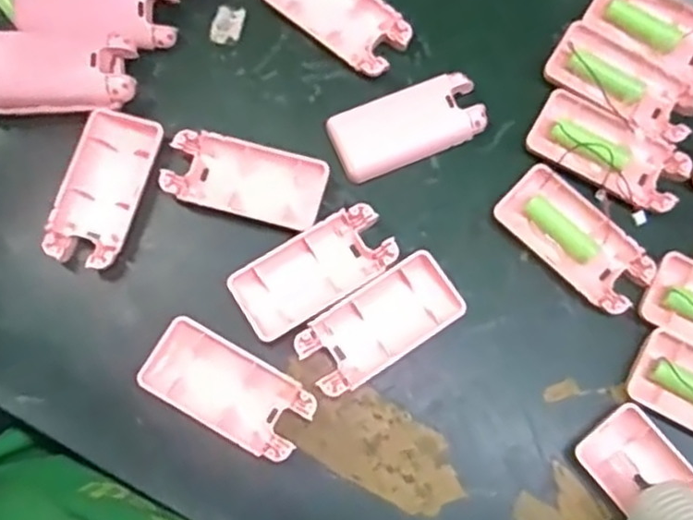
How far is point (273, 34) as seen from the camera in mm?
467

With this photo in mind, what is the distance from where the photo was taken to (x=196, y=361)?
405mm

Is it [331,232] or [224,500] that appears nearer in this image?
[224,500]

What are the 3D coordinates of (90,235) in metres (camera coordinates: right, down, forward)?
(-0.153, -0.014, 0.429)

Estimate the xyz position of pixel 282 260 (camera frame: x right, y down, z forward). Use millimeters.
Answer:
(-38, 1, 418)

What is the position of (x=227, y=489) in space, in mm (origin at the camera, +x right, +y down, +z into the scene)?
(-65, 126, 387)

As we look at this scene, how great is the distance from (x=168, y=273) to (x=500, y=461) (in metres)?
0.222

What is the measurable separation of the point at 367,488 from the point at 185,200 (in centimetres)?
19.8

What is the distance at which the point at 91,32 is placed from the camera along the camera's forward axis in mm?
434

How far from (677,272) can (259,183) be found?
255 mm

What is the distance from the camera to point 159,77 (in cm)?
46.4

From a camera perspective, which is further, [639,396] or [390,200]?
[390,200]

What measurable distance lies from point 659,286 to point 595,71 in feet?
0.461

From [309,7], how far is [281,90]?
0.183 ft

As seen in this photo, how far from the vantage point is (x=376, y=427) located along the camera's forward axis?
0.400m

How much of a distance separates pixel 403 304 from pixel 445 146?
10.4cm

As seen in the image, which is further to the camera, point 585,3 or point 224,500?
point 585,3

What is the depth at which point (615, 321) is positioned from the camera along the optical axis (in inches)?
16.32

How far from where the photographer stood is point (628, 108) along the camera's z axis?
44.7 cm

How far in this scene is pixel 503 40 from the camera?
47.0 centimetres

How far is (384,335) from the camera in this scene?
0.409 metres
